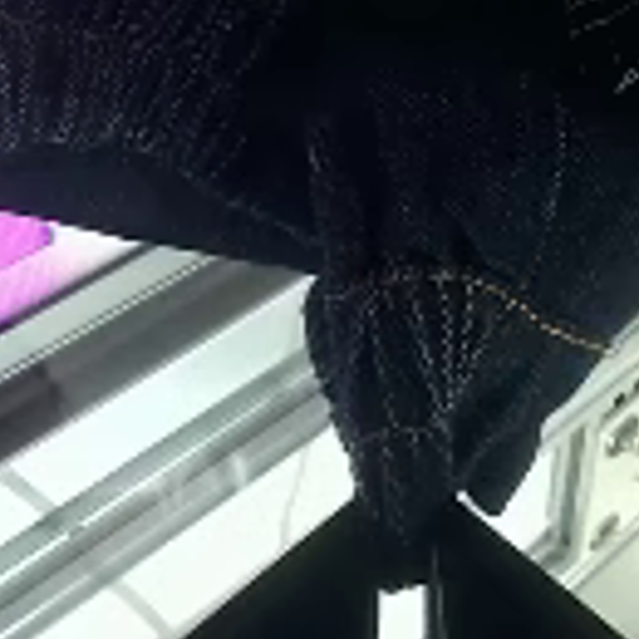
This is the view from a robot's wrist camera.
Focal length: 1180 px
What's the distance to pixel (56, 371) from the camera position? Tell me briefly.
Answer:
I'd estimate 26.6 centimeters.
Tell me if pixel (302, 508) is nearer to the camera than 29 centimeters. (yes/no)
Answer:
no
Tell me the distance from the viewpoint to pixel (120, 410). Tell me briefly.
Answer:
Around 28.7 centimeters.
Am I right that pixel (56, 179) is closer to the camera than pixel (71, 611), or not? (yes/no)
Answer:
yes
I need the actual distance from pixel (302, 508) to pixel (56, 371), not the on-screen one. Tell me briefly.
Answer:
roughly 12.4 centimeters
